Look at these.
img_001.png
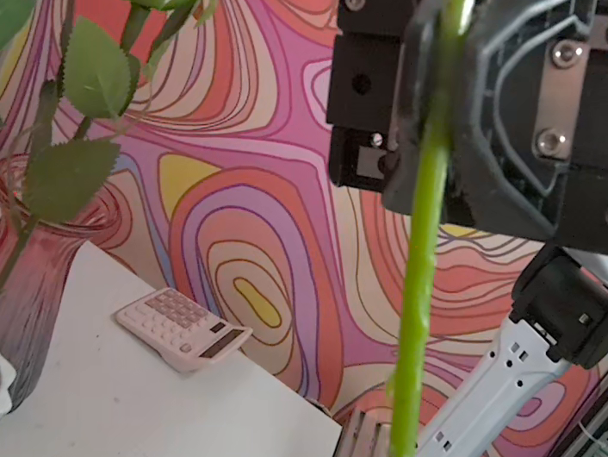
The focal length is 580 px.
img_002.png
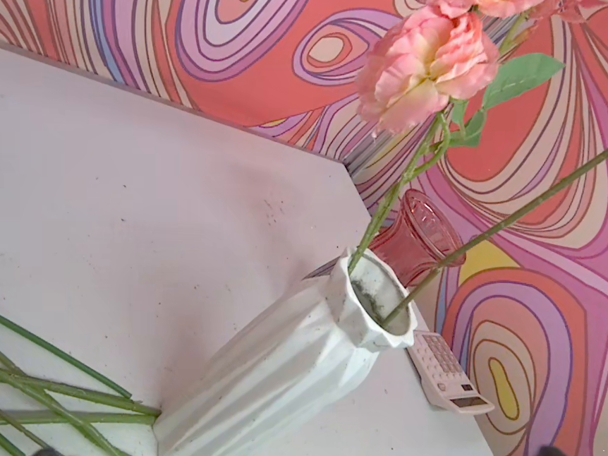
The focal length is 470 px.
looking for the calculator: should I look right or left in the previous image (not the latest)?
left

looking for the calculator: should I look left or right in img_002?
right

